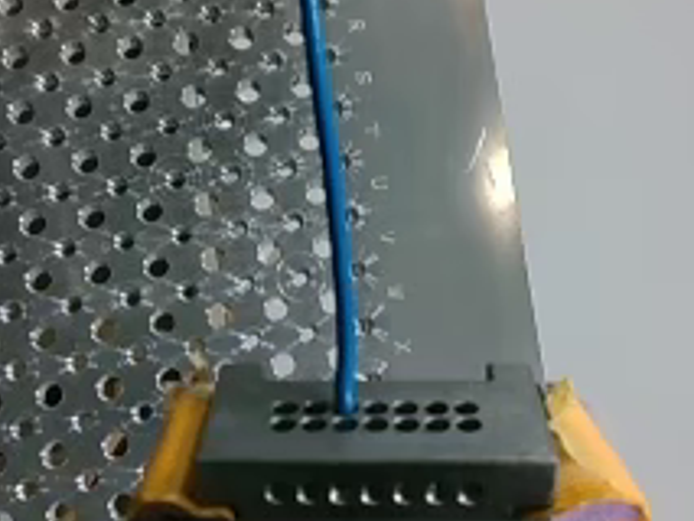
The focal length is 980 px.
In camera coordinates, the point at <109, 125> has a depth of 13.9 inches.
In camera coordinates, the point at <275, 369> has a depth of 13.5 inches.
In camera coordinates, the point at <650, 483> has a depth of 14.4 inches.
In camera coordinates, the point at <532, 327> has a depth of 13.9 inches.
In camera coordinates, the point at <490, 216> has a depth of 14.1 inches.
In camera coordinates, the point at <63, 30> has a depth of 14.0 inches.
